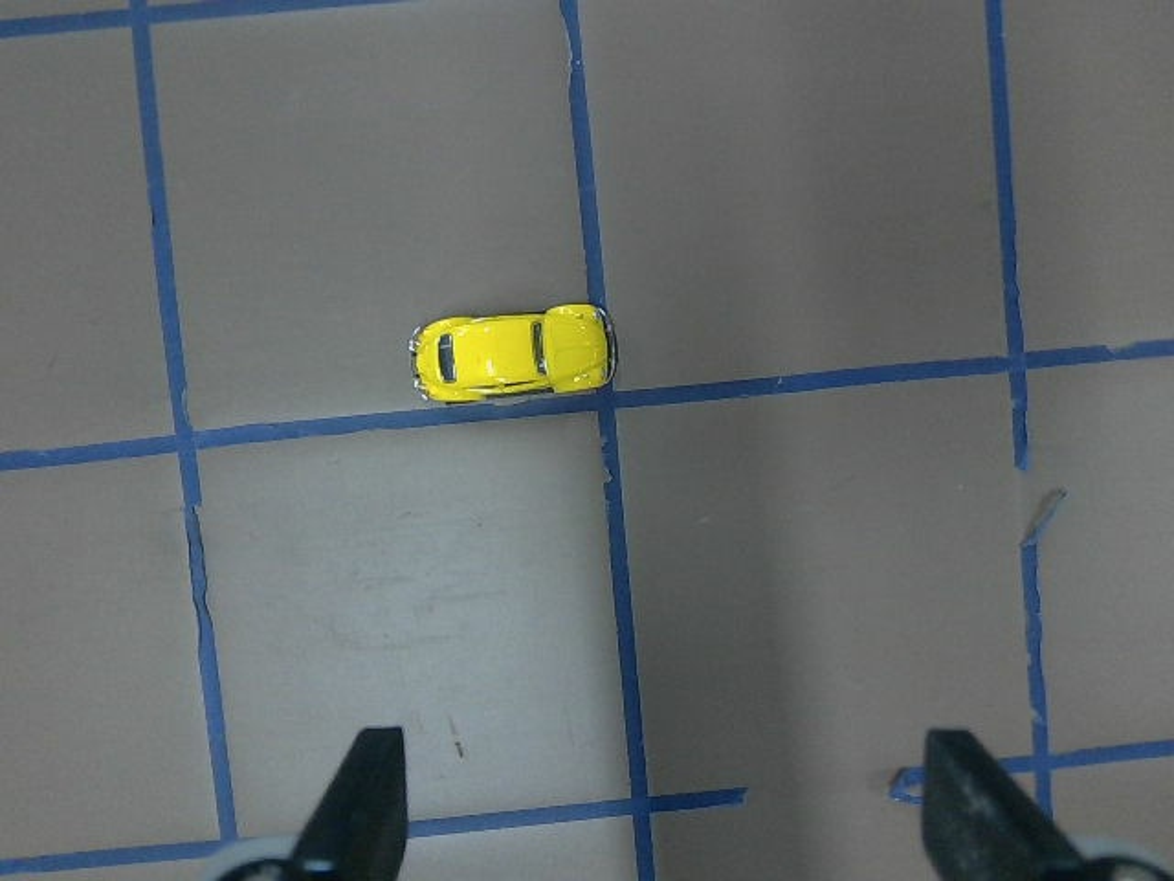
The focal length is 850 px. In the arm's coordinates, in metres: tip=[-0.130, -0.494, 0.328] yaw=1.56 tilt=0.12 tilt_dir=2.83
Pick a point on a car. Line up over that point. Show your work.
Car: at (556, 349)
Where the gripper would land: (598, 544)
Gap right in the image ≈ -0.021 m
Gap up in the image ≈ 0.111 m
Image right, in the arm's axes = (cos(yaw), sin(yaw)) = (cos(1.56), sin(1.56)) = (0.011, 1.000)
Image up, in the arm's axes = (-sin(yaw), cos(yaw)) = (-1.000, 0.011)
Move = gap right × image right + gap up × image up = -0.021 × (0.011, 1.000) + 0.111 × (-1.000, 0.011) = (-0.111, -0.020) m
Goal = tip + move = (-0.130, -0.494) + (-0.111, -0.020) = (-0.241, -0.514) m
Distance to move = √((-0.111)² + (-0.020)²) = 0.113 m
Lined up already (within 0.02 m)? 0.113 ≥ 0.02, so no
